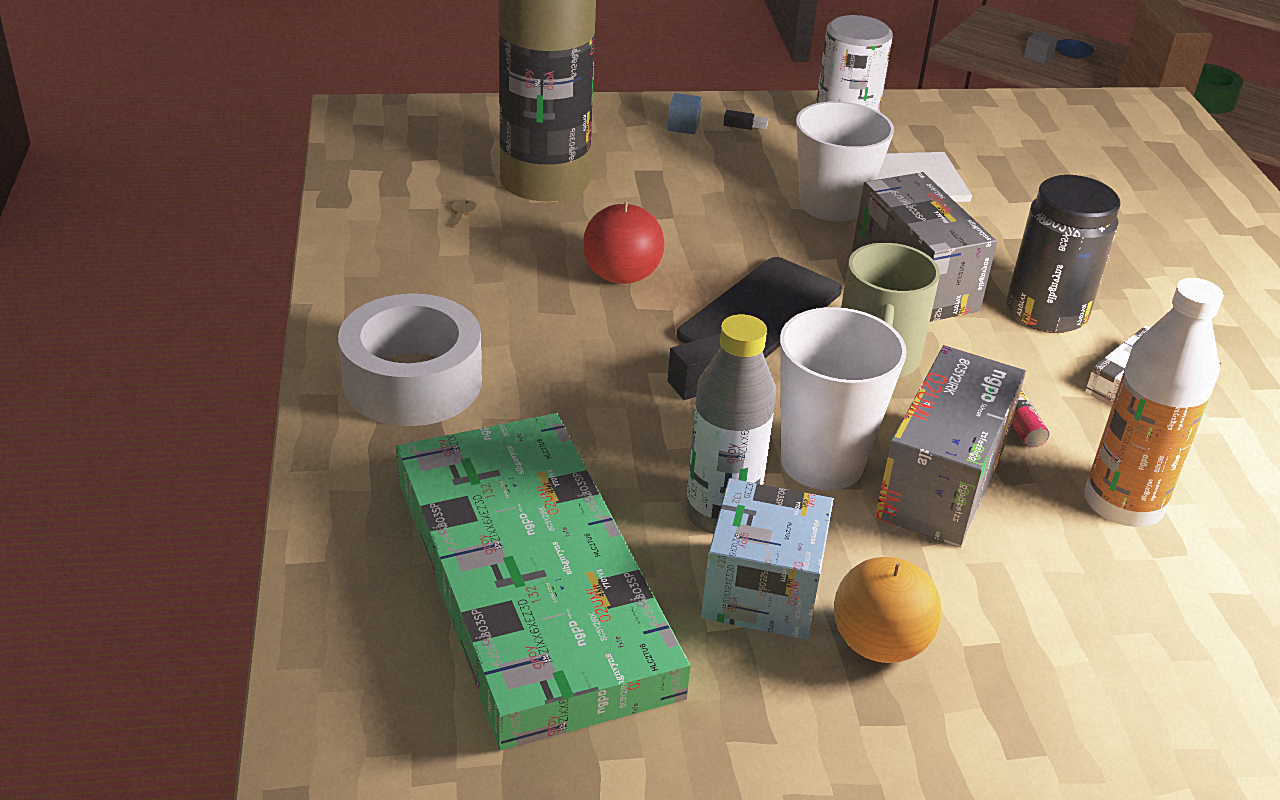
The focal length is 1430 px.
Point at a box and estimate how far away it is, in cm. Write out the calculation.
Location: (538, 581)
Edges: (446, 608), (624, 541)
Apparent size = √((624 - 446)² + (608 - 541)²) = 190 px
True size ≈ 12.8 cm
Distance = focal length × true size / apparent size = 1430 × 12.8 / 190 = 96.3 cm
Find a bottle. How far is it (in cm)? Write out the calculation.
Location: (1157, 410)
Edges: (1119, 386), (1201, 416)
Apparent size = √((1201 - 1119)² + (416 - 386)²) = 87 px
True size ≈ 5.8 cm
Distance = focal length × true size / apparent size = 1430 × 5.8 / 87 = 95.3 cm
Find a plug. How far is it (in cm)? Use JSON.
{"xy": [744, 120], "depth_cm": 150.1}
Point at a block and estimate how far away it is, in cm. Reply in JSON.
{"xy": [684, 113], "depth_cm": 148.0}
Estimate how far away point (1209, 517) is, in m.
1.070
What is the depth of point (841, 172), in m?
1.328
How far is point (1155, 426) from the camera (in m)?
0.999
